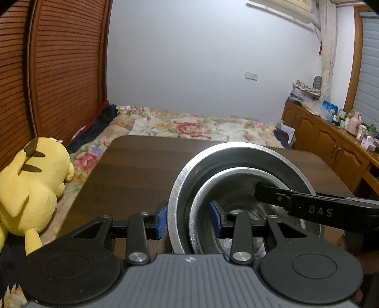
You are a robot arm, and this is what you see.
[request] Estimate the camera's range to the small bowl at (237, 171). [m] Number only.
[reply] 0.198
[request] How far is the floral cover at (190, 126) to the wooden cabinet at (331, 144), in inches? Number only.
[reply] 50.8
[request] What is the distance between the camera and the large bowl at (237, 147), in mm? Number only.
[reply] 197
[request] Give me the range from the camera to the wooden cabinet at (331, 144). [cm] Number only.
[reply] 122.4
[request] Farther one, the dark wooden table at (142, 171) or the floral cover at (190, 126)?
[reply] floral cover
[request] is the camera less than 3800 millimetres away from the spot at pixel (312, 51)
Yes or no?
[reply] yes
